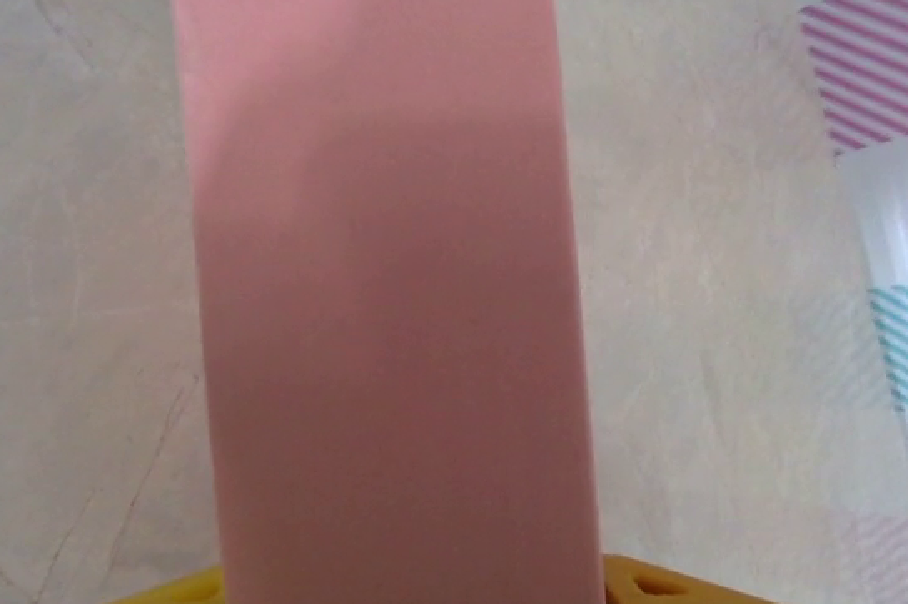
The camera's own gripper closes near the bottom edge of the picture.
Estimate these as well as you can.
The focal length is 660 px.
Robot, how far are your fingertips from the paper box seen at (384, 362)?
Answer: Around 4.2 centimeters, I'd say.
